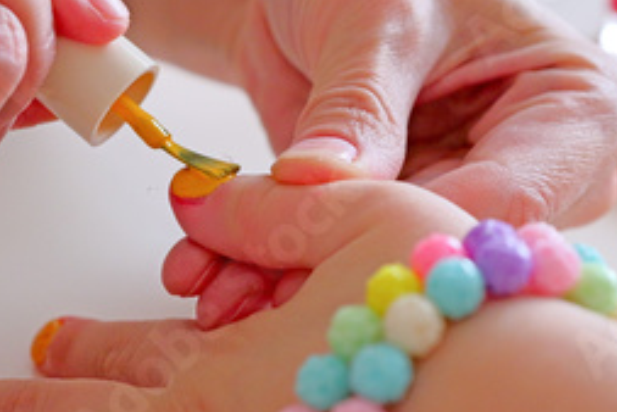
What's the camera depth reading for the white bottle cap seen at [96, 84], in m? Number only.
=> 0.306
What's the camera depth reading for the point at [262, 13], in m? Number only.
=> 0.399
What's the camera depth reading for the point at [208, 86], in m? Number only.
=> 0.435
